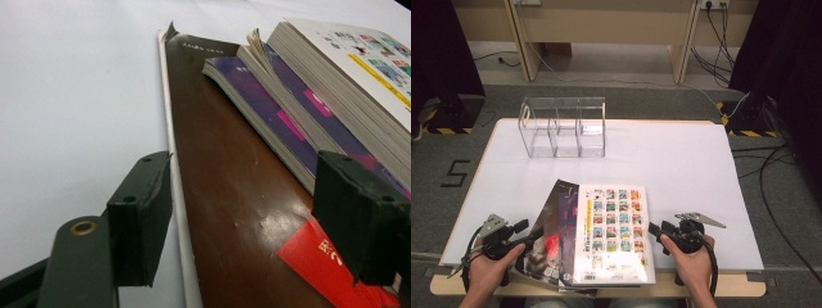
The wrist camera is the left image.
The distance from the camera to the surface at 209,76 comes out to 8.0 in.
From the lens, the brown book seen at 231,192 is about 5.6 in away.
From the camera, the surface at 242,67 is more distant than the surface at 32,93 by 1.8 in.
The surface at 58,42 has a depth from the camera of 7.7 in.
